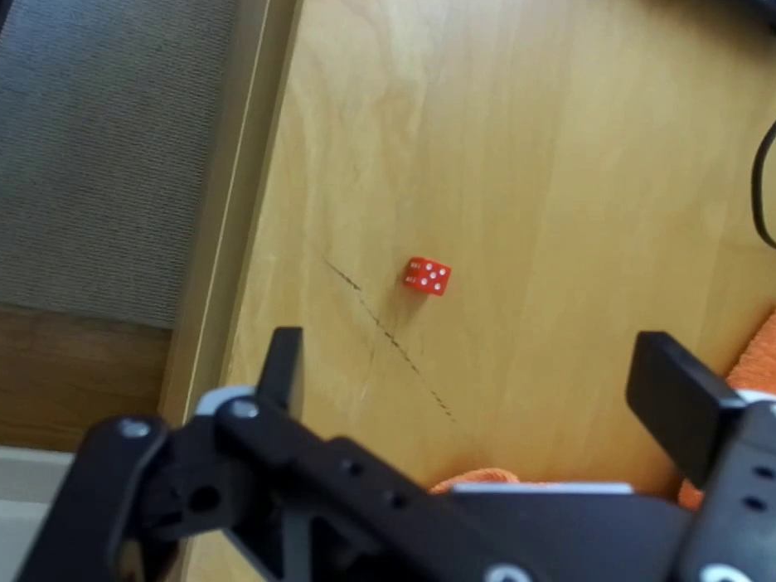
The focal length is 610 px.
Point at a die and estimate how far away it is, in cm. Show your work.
Location: (429, 277)
Edges: (405, 269), (447, 283)
Size in pixels = √((447 − 405)² + (283 − 269)²) = 44 px
Real size ≈ 2.1 cm
Depth = focal length × real size / size in pixels = 610 × 2.1 / 44 = 29.1 cm
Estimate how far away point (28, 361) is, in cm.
100.6
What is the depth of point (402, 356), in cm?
30.6
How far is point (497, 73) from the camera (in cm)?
30.7
